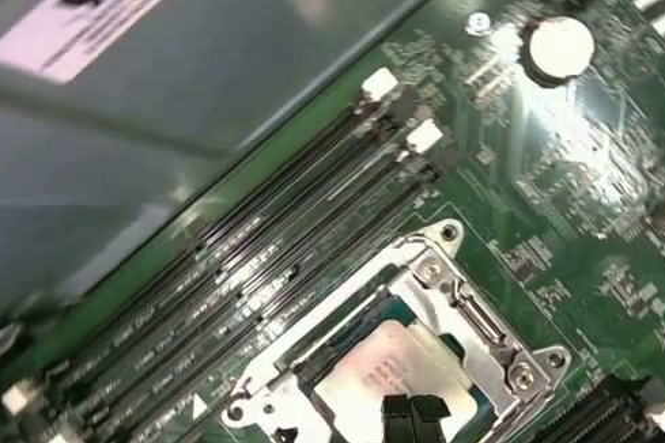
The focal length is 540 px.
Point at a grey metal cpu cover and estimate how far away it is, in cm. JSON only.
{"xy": [483, 325], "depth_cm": 17.5}
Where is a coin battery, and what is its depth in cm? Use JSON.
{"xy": [560, 45], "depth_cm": 17.2}
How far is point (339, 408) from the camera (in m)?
0.17
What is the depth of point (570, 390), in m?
0.18
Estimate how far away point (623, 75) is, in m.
0.18
